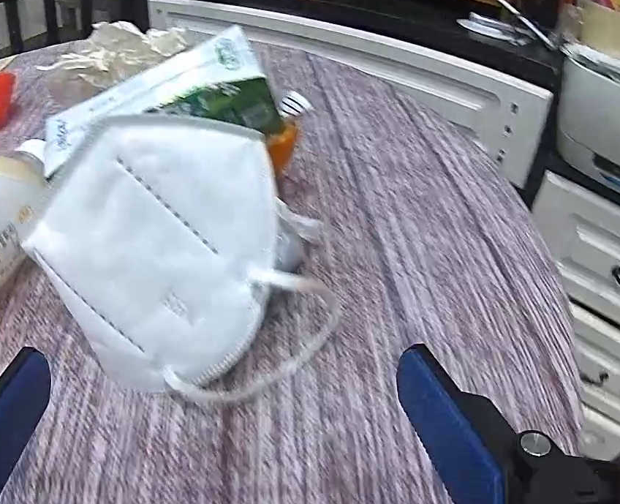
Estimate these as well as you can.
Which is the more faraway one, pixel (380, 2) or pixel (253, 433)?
pixel (380, 2)
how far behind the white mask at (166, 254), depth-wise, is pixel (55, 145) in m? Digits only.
0.035
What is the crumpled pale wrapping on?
On the table
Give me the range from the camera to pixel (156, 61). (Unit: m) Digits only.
0.226
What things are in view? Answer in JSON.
["white face mask", "green and white packet", "bottle with white cap", "crumpled pale wrapping", "orange object", "red object", "round table", "white drawers", "dark blue gripper fingers"]
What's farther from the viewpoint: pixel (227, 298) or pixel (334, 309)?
pixel (334, 309)
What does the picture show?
A white face mask and other items sit on a round table with a streaky purple-grey surface, with white drawers behind and dark blue gripper fingers at the lower edge.
